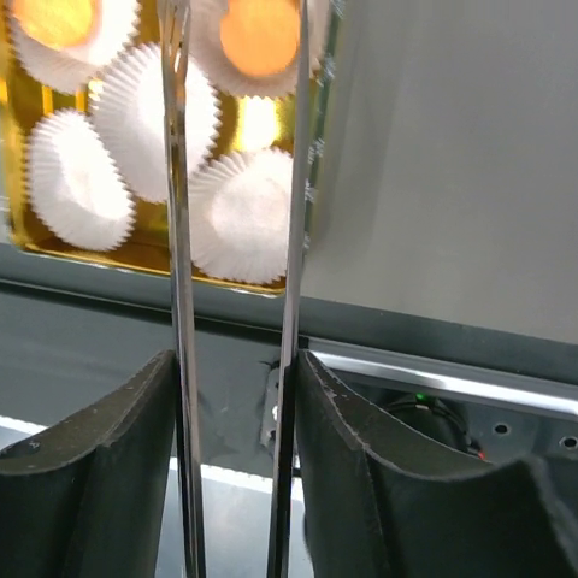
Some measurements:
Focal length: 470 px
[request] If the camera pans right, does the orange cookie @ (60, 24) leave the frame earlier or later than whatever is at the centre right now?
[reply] earlier
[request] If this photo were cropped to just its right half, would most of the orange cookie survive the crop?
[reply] no
